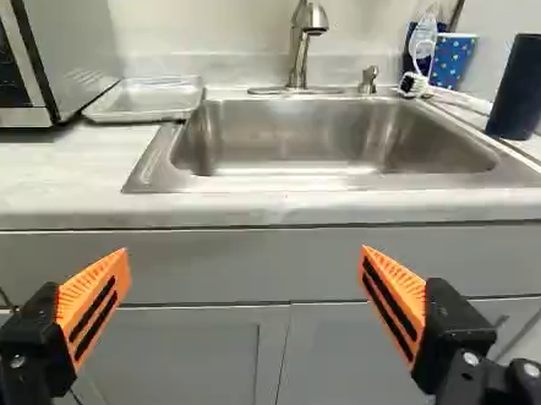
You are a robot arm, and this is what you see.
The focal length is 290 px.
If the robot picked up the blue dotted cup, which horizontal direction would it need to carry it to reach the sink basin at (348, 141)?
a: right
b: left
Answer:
b
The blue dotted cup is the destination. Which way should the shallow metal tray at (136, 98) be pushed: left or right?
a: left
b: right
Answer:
b
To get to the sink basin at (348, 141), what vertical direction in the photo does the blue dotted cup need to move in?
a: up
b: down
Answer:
b
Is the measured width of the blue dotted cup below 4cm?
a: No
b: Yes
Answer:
a
